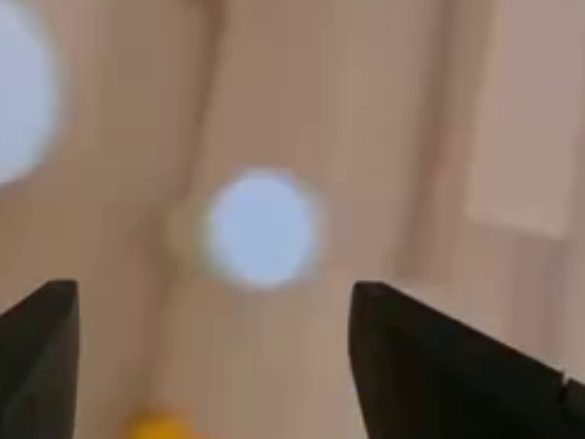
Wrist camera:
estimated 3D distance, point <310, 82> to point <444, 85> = 48 mm.
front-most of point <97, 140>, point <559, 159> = Point <97, 140>.
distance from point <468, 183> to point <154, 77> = 111 mm.
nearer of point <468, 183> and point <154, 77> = Point <154, 77>.
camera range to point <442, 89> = 269 mm.
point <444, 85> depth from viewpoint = 270 mm.
